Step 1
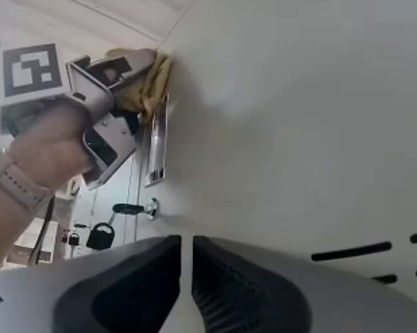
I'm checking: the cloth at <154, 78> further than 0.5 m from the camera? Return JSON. {"value": false}
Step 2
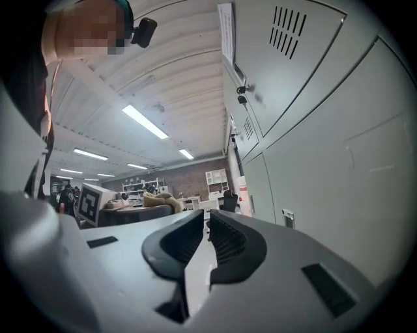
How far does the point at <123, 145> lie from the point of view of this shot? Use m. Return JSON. {"value_m": 2.557}
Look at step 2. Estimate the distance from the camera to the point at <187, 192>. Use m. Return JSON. {"value_m": 4.351}
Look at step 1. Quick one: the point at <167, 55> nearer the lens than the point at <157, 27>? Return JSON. {"value": true}
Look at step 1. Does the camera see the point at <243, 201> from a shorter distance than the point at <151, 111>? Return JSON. {"value": true}
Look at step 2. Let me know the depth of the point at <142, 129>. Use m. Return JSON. {"value_m": 2.154}
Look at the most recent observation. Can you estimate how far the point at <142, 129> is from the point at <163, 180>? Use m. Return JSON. {"value_m": 3.016}
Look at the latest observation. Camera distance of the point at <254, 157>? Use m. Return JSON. {"value_m": 0.332}
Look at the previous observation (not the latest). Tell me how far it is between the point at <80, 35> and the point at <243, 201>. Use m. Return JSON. {"value_m": 1.712}
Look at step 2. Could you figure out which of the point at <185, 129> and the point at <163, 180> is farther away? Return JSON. {"value": "point at <163, 180>"}
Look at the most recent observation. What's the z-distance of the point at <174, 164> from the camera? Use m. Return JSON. {"value_m": 4.628}
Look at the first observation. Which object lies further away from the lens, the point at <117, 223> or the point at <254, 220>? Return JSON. {"value": "point at <117, 223>"}
